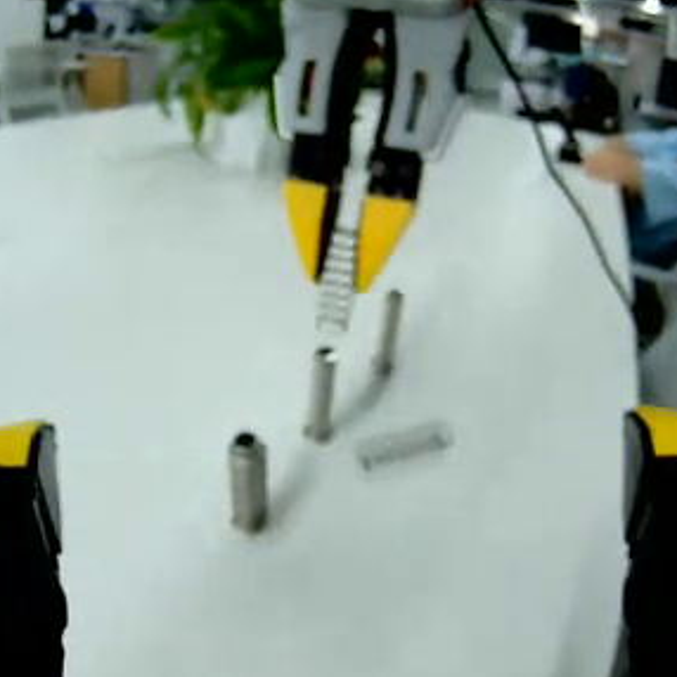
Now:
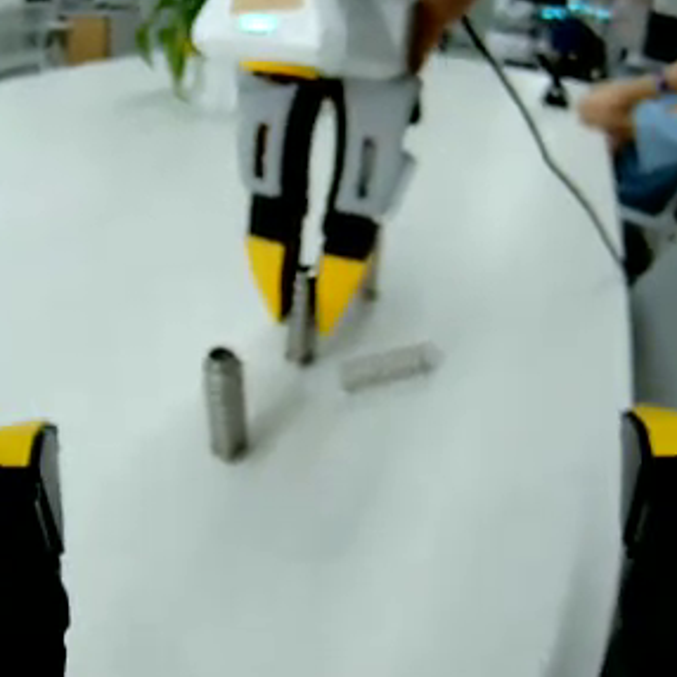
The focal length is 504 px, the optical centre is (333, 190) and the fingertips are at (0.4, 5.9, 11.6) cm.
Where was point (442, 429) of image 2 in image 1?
[453, 502]
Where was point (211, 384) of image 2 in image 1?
[234, 465]
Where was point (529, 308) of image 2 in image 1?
[541, 376]
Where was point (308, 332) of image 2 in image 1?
[326, 407]
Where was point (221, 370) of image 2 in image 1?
[244, 454]
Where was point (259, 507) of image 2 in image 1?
[275, 576]
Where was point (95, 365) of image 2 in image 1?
[116, 433]
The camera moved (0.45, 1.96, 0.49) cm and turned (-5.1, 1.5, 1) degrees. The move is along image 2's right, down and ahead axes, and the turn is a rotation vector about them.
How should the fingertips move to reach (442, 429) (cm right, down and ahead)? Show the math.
Match in image 1: (453, 502)
Lens distortion: too large to triangulate
Depth by eye: about 22.1 cm
Right of the camera: about 5.3 cm
Down from the camera: about 11.6 cm
Offset = (right, down, depth) - fingertips = (5.3, 11.6, 22.1) - (0.4, 5.9, 11.6) = (4.9, 5.7, 10.5) cm
Between the fingers? no
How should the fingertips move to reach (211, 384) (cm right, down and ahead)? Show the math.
Match in image 1: (234, 465)
Lens distortion: too large to triangulate
Depth by eye: about 17.9 cm
Right of the camera: about -4.6 cm
Down from the camera: about 7.4 cm
Offset = (right, down, depth) - fingertips = (-4.6, 7.4, 17.9) - (0.4, 5.9, 11.6) = (-5.0, 1.5, 6.3) cm
Between the fingers? no
